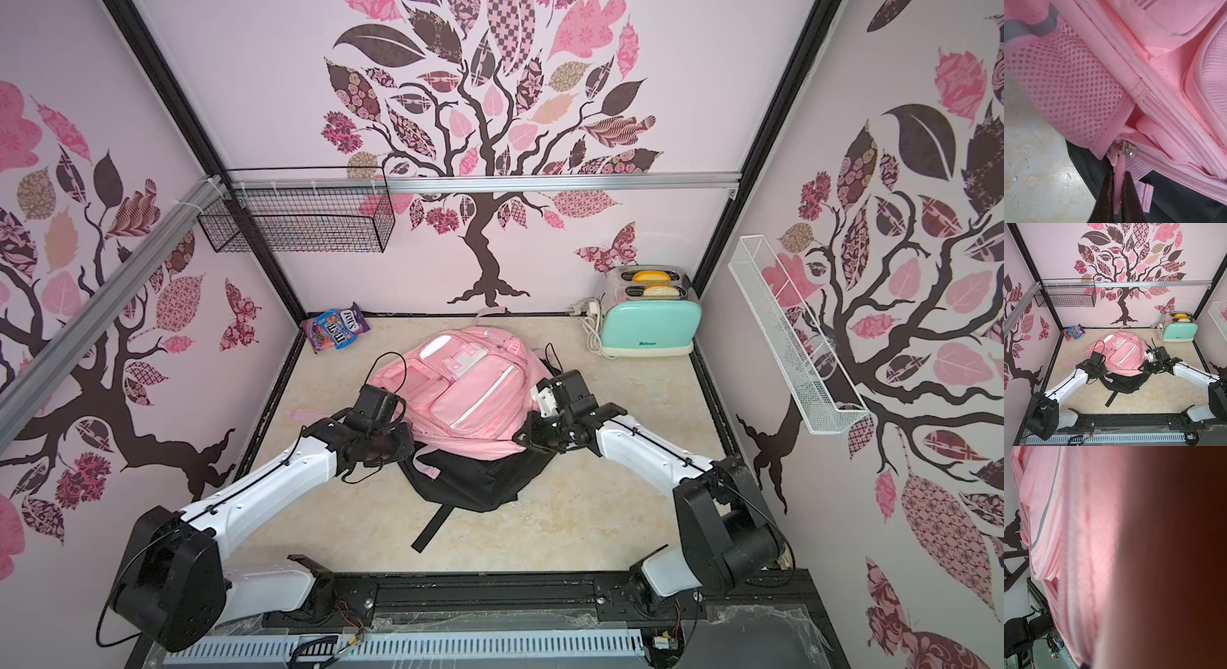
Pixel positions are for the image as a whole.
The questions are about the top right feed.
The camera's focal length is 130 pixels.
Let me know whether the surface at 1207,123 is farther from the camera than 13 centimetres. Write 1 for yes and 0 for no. 0
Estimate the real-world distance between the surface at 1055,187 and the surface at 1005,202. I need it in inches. around 2.1 inches
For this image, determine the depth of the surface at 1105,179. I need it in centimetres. around 8.5 centimetres
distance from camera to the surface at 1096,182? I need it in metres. around 0.124 metres
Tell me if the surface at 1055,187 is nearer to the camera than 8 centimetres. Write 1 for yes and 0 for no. 0
